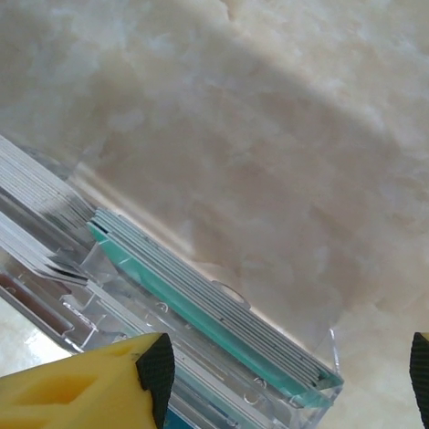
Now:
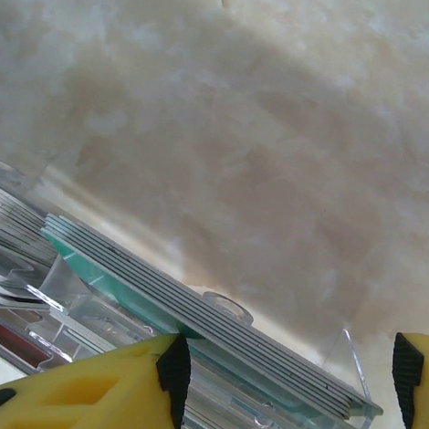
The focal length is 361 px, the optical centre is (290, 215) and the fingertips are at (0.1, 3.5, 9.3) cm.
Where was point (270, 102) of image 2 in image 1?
[270, 101]
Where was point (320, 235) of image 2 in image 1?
[314, 217]
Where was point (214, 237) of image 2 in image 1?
[221, 219]
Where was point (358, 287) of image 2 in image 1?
[347, 261]
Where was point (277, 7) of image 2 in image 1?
[276, 19]
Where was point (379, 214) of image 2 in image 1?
[366, 197]
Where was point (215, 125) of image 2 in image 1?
[222, 121]
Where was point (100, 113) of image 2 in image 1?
[121, 112]
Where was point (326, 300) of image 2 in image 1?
[319, 274]
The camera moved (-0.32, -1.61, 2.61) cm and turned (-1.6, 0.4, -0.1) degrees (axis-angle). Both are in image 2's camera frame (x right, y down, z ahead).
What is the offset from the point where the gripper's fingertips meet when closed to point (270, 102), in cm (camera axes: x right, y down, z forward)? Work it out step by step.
Match in image 1: (270, 101)
Lens distortion: small
Corrected for the turn = (270, 101) rotated by (1.6, -0.4, 0.1) degrees = (267, 90)
Disparity in y = 90 - 102 = -12 px
Pixels from centre = 90 - 215 = -125 px
Depth = (focal length · move down - pixels from centre · move ahead) / disparity = (361 · (-1.61) - (-125) · 2.61) / (-12) = (-581.21 - (-326.25)) / (-12) = -254.96 / (-12) = 21.2 cm
Right of the camera = (x - centre x) · depth / focal length = (270 - 290) · 21.2 / 361 = -1.2 cm
Down from the camera = (y - centre y) · depth / focal length = (102 - 215) · 21.2 / 361 = -6.6 cm
From the fingertips = (right, down, depth) - fingertips = (-1.2, -6.6, 21.2) - (0.1, 3.5, 9.3) = (-1.3, -10.1, 11.9) cm
Between the fingers? no
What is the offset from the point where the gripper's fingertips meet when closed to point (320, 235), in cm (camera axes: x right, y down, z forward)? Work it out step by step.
Match in image 1: (314, 217)
Lens distortion: small
Corrected for the turn = (314, 217) rotated by (1.6, -0.4, 0.1) degrees = (311, 207)
Disparity in y = 207 - 235 = -28 px
Pixels from centre = 207 - 215 = -8 px
Depth = (focal length · move down - pixels from centre · move ahead) / disparity = (361 · (-1.61) - (-8) · 2.61) / (-28) = (-581.21 - (-20.88)) / (-28) = -560.33 / (-28) = 20.0 cm
Right of the camera = (x - centre x) · depth / focal length = (320 - 290) · 20.0 / 361 = 1.7 cm
Down from the camera = (y - centre y) · depth / focal length = (235 - 215) · 20.0 / 361 = 1.1 cm
From the fingertips = (right, down, depth) - fingertips = (1.7, 1.1, 20.0) - (0.1, 3.5, 9.3) = (1.6, -2.4, 10.7) cm
Between the fingers? no
